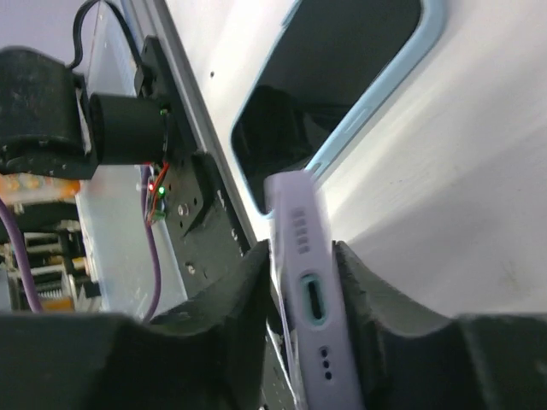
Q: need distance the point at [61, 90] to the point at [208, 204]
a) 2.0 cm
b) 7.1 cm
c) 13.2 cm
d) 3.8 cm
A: c
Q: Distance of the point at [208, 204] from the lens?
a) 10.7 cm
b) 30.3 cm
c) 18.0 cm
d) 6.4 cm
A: b
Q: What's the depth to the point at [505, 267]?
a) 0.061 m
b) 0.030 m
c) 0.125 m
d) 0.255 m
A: c
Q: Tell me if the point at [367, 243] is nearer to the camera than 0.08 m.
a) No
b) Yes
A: a
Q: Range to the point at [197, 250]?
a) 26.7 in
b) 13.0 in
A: b
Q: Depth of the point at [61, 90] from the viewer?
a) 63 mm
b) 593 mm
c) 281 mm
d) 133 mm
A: c
